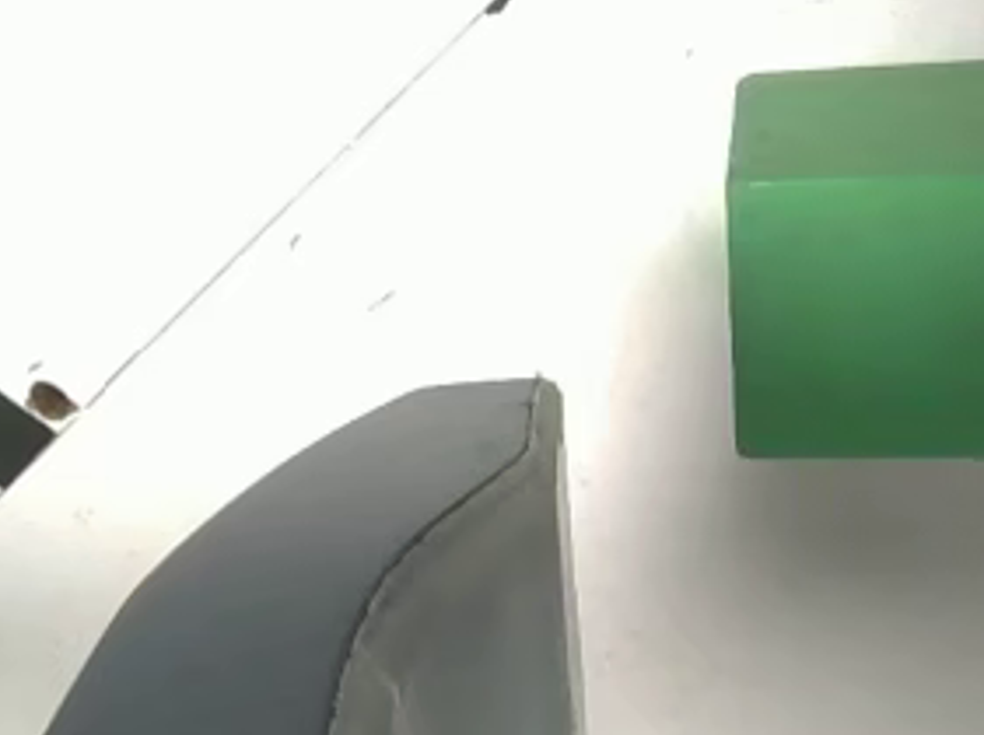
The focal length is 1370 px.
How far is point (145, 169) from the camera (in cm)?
21.7
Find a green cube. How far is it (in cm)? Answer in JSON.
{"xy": [898, 201], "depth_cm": 16.1}
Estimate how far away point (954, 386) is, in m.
0.173
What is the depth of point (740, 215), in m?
0.165
